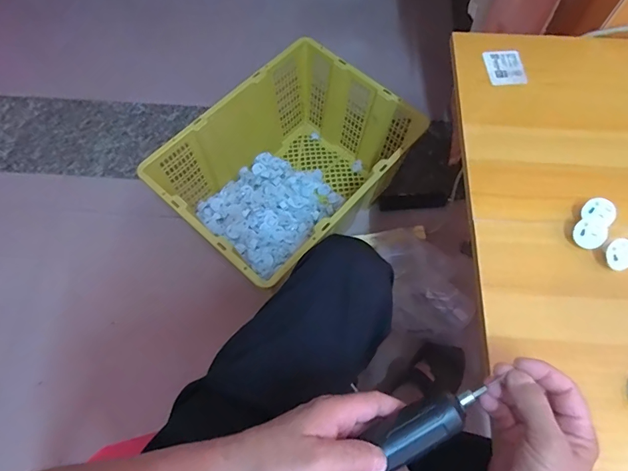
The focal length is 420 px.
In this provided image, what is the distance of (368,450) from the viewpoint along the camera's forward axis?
1.050ft

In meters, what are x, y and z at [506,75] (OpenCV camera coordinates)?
(0.258, -0.215, 0.566)

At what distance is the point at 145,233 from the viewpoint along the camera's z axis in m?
1.01

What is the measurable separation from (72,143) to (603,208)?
1.17 meters

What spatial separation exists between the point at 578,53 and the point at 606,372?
1.415 feet

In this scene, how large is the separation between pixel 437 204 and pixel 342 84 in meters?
0.36

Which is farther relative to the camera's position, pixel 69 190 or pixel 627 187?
pixel 69 190

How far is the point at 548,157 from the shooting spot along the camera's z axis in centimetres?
52.5

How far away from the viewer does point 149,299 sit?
969 mm

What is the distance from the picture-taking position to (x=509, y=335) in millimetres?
425

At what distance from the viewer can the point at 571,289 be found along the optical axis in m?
0.44

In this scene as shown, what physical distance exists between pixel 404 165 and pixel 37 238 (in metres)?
0.92

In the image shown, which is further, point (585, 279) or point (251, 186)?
point (251, 186)

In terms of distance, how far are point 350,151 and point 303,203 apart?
21.3 centimetres

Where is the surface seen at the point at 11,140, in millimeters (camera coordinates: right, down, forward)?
(-795, -250, 1108)

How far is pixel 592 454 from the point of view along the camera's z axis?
32.5 centimetres

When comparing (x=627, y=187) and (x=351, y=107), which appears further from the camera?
(x=351, y=107)

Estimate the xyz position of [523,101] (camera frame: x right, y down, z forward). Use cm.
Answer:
(27.5, -17.5, 55.4)

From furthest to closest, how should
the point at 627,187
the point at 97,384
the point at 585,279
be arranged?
the point at 97,384
the point at 627,187
the point at 585,279

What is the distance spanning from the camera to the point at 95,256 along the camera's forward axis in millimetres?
1013

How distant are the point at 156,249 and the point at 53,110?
508mm

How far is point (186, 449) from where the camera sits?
325 mm

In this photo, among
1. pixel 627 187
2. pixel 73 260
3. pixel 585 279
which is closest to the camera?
pixel 585 279
